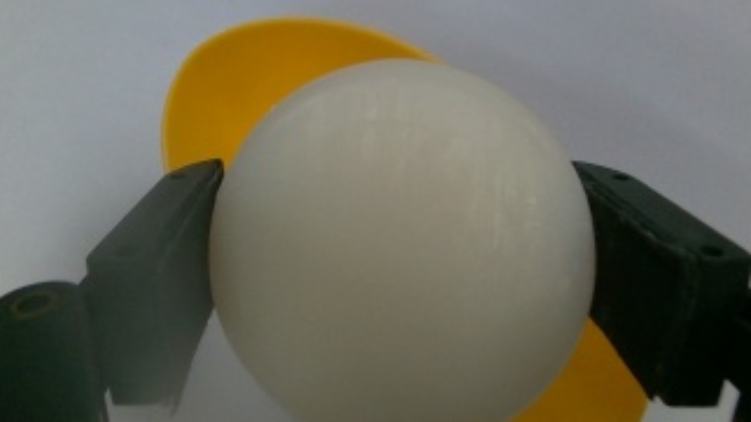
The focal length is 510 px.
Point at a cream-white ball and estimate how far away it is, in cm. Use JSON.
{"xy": [404, 250], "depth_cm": 7.3}
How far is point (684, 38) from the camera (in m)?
0.17
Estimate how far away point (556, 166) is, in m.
0.08
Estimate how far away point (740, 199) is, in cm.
16.0
